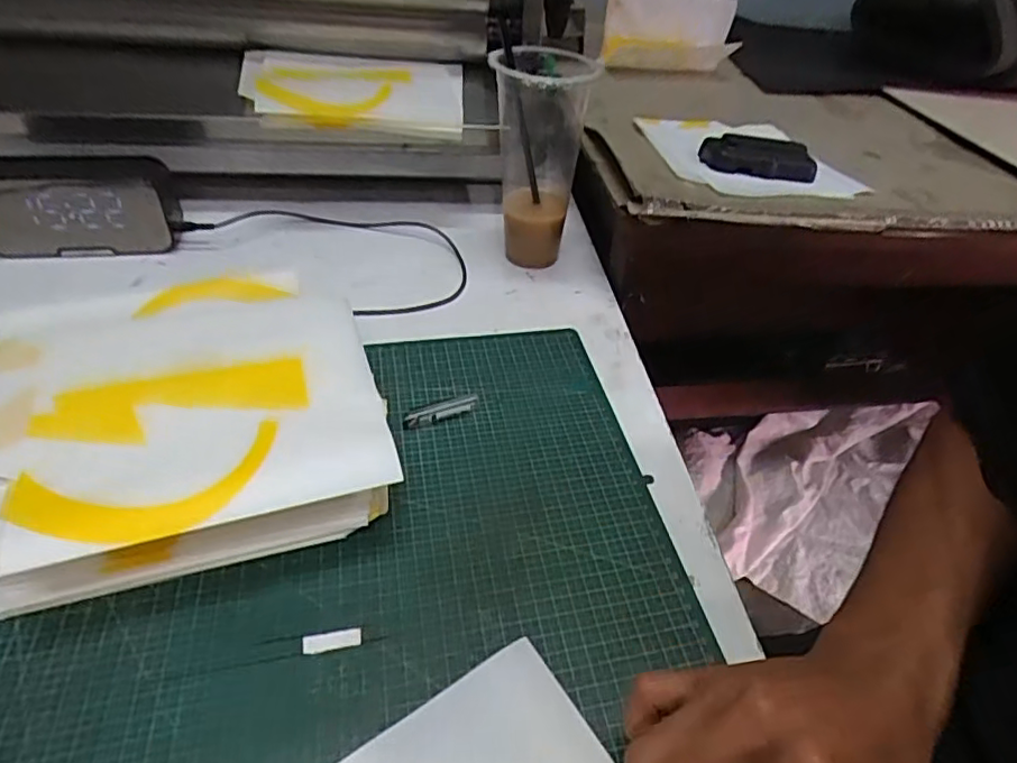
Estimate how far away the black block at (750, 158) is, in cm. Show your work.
Edge pixels: (697, 150), (817, 164)
Physical span ≈ 11.2 cm
Span in pixels = sqrt((817 - 697)^2 + (164 - 150)^2) = 121 px
Focal length ≈ 650 px
Depth = focal length * physical span / span in pixels = 650 * 11.2 / 121 = 60.2 cm
